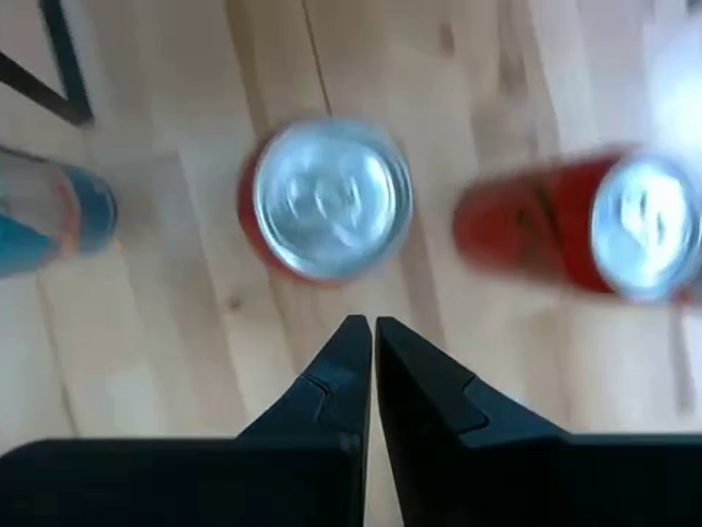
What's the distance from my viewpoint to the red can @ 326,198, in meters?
Approx. 0.166m
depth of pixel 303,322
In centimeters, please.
Approx. 28.9cm
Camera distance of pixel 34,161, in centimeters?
Approx. 16.9cm
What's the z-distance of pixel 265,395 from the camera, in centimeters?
Approx. 28.9cm
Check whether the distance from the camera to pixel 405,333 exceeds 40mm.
Yes
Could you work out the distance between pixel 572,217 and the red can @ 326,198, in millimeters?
Approx. 102mm
